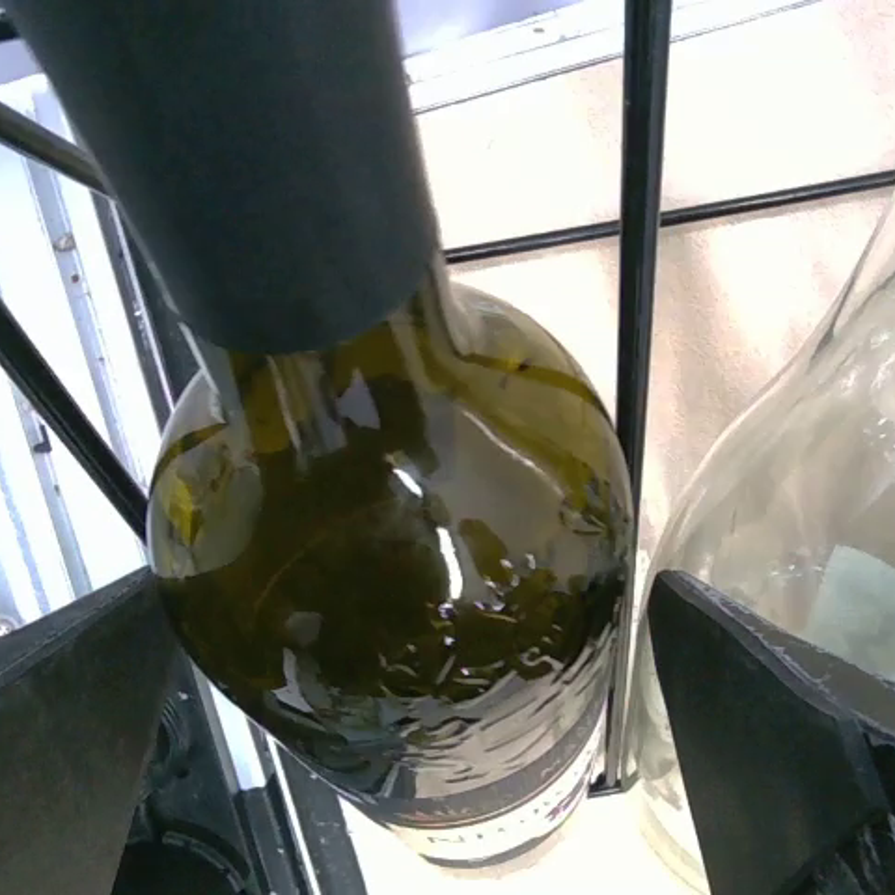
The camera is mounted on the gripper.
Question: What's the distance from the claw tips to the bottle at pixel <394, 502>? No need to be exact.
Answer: 0.06 meters

